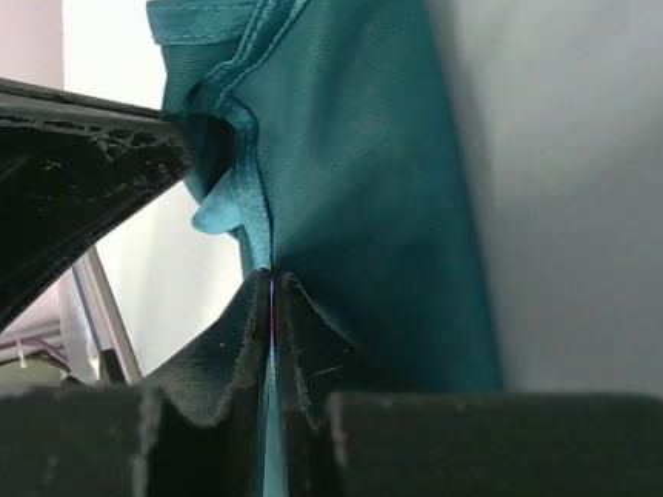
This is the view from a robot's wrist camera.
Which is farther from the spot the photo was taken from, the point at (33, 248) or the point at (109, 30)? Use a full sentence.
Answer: Comparing the point at (33, 248) with the point at (109, 30), the object at greater depth is the point at (109, 30).
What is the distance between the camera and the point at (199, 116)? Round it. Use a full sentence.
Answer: The distance between the lens and the point at (199, 116) is 6in.
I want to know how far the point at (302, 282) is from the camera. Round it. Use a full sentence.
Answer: The distance from the camera to the point at (302, 282) comes out to 6in.
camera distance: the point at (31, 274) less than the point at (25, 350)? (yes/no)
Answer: Yes.
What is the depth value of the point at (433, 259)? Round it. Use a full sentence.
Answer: The camera is separated from the point at (433, 259) by 5in.
